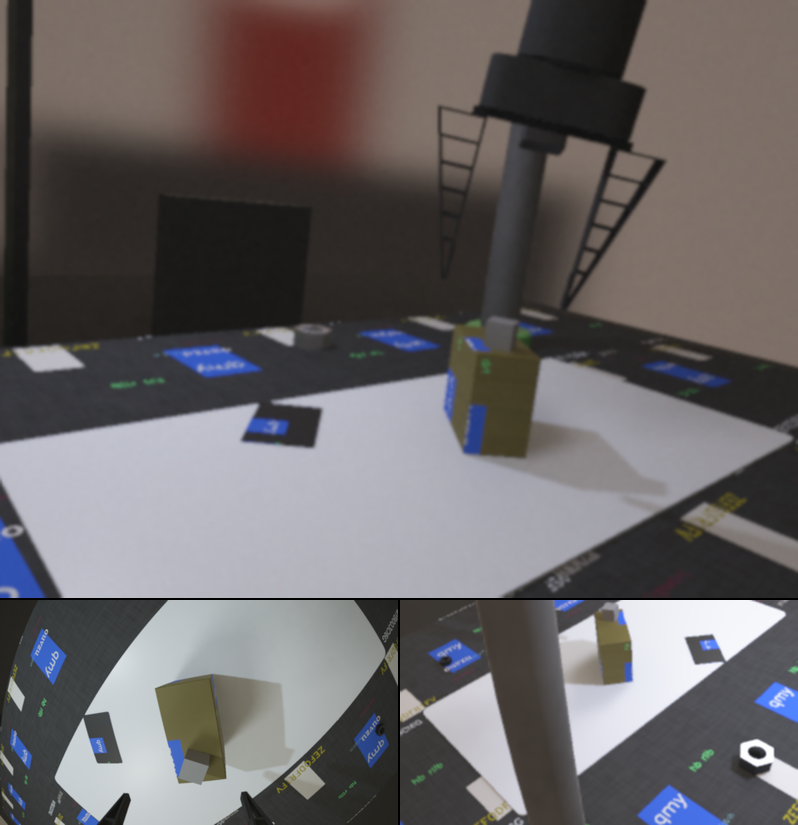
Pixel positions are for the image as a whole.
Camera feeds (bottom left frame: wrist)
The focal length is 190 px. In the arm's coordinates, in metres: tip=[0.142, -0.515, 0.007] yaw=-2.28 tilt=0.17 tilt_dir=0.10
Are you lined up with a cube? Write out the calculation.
Cube: pixel (194, 766)
Spot straight below the gripper: (191, 769)
Error right in the image ~ 0.006 m
Error up in the image ~ 0.016 m
Image right, in the arm's axes = (cos(yaw), sin(yaw)) = (cos(-2.28), sin(-2.28)) = (-0.651, -0.759)
Image up, in the arm's axes = (-sin(yaw), cos(yaw)) = (0.759, -0.651)
Move = error right * image right + error up * image up = 0.006 * (-0.651, -0.759) + 0.016 * (0.759, -0.651) = (0.008, -0.015) m
New position = tip + move = (0.142, -0.515) + (0.008, -0.015) = (0.150, -0.530) m
Length of the move = sqrt(0.008**2 + (-0.015)**2) = 0.017 m
Lined up (within 0.02 m)? 0.017 < 0.02, so yes
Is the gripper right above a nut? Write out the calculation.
Nut: pixel (380, 729)
Spot straight below the gripper: (191, 769)
Error right in the image ~ 0.309 m
Error up in the image ~ 0.012 m
Image right, in the arm's axes = (cos(yaw), sin(yaw)) = (cos(-2.28), sin(-2.28)) = (-0.651, -0.759)
Image up, in the arm's axes = (-sin(yaw), cos(yaw)) = (0.759, -0.651)
Move = error right * image right + error up * image up = 0.309 * (-0.651, -0.759) + 0.012 * (0.759, -0.651) = (-0.192, -0.242) m
New position = tip + move = (0.142, -0.515) + (-0.192, -0.242) = (-0.050, -0.757) m
Length of the move = sqrt((-0.192)**2 + (-0.242)**2) = 0.309 m
Lined up (within 0.02 m)? 0.309 >= 0.02, so no
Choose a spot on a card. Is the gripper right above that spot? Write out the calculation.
Card: pixel (102, 738)
Spot straight below the gripper: (191, 769)
Error right in the image ~ -0.153 m
Error up in the image ~ -0.006 m, ignoring height (the point only appears above the landing spot because of the viewpoint)
Image right, in the arm's axes = (cos(yaw), sin(yaw)) = (cos(-2.28), sin(-2.28)) = (-0.651, -0.759)
Image up, in the arm's axes = (-sin(yaw), cos(yaw)) = (0.759, -0.651)
Move = error right * image right + error up * image up = -0.153 * (-0.651, -0.759) + (-0.006) * (0.759, -0.651) = (0.095, 0.120) m
New position = tip + move = (0.142, -0.515) + (0.095, 0.120) = (0.237, -0.395) m
Length of the move = sqrt(0.095**2 + 0.120**2) = 0.153 m
Lined up (within 0.02 m)? 0.153 >= 0.02, so no
